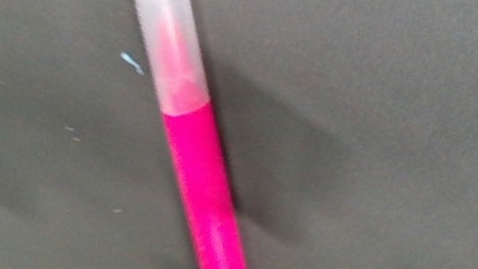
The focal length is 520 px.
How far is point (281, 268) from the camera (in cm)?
18.8
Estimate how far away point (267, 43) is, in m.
0.152
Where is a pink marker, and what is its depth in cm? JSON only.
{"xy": [165, 18], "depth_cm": 14.8}
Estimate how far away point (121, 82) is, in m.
0.165
